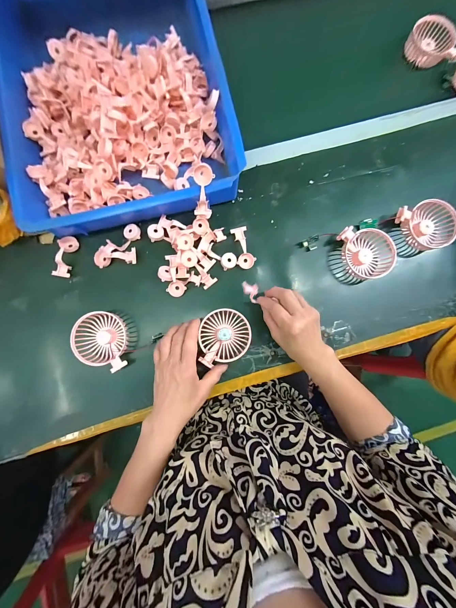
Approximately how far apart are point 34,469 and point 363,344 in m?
0.94

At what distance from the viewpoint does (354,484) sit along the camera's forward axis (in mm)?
232

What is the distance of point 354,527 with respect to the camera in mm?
189

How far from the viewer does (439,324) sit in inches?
16.46

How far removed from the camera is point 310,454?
26.5cm

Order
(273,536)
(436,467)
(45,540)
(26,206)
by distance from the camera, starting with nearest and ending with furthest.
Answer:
(273,536), (436,467), (26,206), (45,540)

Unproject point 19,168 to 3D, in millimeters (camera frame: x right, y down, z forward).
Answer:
(-333, -216, 354)

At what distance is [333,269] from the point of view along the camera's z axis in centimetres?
43.2

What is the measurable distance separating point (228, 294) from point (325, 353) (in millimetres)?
193

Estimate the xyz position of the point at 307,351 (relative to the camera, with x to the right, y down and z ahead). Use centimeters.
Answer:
(12.5, 7.5, 34.7)

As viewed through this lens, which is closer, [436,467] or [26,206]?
[436,467]

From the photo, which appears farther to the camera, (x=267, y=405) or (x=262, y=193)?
(x=262, y=193)

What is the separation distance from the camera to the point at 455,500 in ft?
0.77

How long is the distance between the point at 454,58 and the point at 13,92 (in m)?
0.84

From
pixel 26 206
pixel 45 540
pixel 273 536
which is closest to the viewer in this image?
pixel 273 536

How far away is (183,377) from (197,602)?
197 mm

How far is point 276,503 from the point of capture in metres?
0.20

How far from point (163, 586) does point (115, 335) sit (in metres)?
0.31

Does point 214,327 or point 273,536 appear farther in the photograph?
point 214,327

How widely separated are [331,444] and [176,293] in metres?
0.32

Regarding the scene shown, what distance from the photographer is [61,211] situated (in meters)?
0.39

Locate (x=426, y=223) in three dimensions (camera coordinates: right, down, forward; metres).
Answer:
(0.369, -0.149, 0.411)

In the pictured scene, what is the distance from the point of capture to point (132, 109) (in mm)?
366
